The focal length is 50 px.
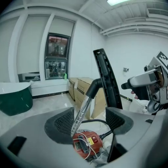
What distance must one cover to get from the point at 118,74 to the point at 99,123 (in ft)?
5.635

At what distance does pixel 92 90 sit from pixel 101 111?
1028mm

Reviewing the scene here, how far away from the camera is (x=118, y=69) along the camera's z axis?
154.7cm

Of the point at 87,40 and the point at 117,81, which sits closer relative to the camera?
the point at 87,40

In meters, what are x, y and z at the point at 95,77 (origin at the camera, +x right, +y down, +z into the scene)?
(0.508, -0.289, 2.056)

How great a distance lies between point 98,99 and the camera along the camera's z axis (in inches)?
26.71

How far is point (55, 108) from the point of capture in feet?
3.218

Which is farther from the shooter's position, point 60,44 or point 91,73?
point 91,73

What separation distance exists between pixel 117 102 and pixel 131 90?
1.888 meters

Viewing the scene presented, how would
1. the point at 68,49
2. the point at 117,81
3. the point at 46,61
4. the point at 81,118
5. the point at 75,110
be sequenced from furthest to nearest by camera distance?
the point at 117,81 → the point at 68,49 → the point at 46,61 → the point at 75,110 → the point at 81,118

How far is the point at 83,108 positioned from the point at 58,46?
6.120ft

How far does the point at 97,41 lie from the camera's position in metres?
1.544

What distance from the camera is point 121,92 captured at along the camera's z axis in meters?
1.561

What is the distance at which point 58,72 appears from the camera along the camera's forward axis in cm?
157.9

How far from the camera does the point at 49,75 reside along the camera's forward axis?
4.787 feet

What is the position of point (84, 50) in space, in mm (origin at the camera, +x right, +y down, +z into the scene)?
(-16, -1092, 1447)

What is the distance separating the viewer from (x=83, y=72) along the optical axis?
1.702 meters
